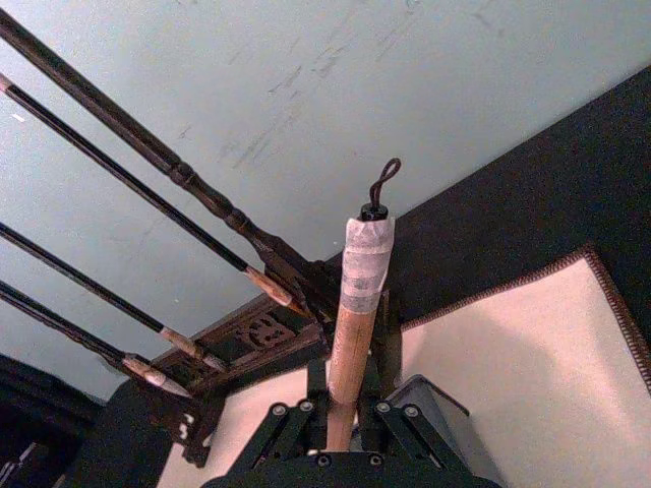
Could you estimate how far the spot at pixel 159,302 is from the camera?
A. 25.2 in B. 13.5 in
A
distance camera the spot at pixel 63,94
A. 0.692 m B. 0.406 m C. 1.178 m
B
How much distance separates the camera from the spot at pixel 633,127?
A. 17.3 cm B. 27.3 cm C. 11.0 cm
B
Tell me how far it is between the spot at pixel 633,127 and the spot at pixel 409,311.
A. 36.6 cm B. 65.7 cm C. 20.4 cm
C
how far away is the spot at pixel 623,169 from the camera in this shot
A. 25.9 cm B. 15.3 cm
A
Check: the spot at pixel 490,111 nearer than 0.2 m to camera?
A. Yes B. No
B
